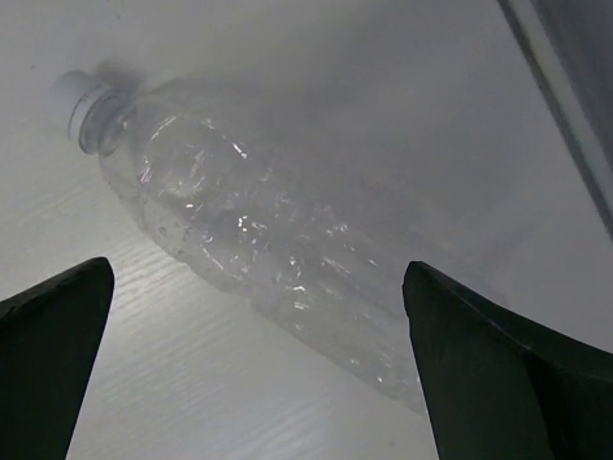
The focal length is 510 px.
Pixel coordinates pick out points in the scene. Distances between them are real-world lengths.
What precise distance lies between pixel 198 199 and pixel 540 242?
168 millimetres

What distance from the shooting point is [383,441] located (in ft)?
0.893

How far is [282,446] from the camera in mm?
269

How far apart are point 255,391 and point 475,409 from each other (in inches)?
7.09

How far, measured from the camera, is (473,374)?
10.0cm

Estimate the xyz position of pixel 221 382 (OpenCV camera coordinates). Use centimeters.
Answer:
(-4.3, 7.7, 26.0)

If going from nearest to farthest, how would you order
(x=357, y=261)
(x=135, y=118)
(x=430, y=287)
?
(x=430, y=287)
(x=135, y=118)
(x=357, y=261)

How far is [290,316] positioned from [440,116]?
120mm

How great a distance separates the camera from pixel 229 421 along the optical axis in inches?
10.42

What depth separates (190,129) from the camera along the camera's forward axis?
0.767 ft

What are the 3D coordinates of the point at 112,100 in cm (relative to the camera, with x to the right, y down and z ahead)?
(-8.8, -5.9, 22.3)

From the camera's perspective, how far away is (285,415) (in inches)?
10.47

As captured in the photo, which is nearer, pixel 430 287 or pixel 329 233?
pixel 430 287

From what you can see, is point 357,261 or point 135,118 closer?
point 135,118

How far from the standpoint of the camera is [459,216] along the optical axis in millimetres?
250

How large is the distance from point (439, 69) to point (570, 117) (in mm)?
67

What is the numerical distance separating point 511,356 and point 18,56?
23.8 centimetres

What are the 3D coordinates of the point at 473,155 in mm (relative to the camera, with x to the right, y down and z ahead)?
(79, -36, 245)

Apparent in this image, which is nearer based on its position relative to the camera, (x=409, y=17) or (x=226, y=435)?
(x=409, y=17)

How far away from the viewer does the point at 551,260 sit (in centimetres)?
25.8

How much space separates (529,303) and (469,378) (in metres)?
0.178

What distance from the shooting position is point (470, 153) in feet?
0.802

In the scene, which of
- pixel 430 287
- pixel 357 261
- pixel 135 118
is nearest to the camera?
pixel 430 287
